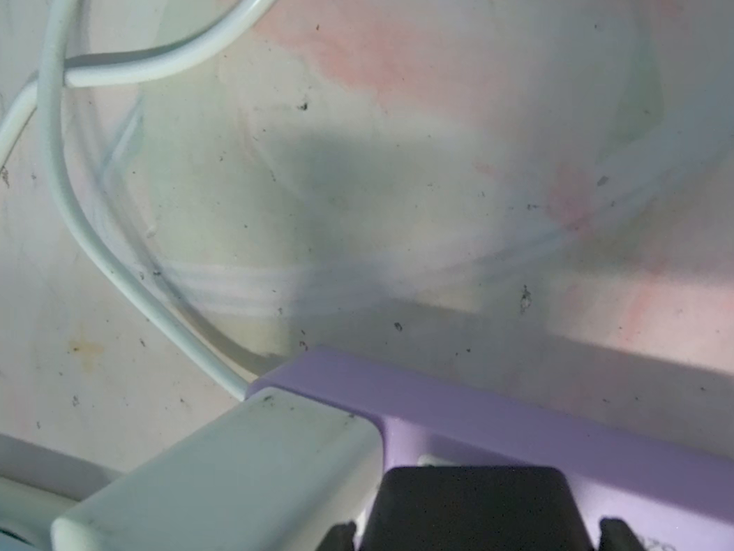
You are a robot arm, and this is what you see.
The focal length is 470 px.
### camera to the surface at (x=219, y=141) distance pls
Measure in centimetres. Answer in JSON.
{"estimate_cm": 19.7}

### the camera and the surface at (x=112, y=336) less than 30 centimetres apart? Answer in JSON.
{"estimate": true}

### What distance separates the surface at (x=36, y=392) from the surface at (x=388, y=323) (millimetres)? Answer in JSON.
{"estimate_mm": 212}

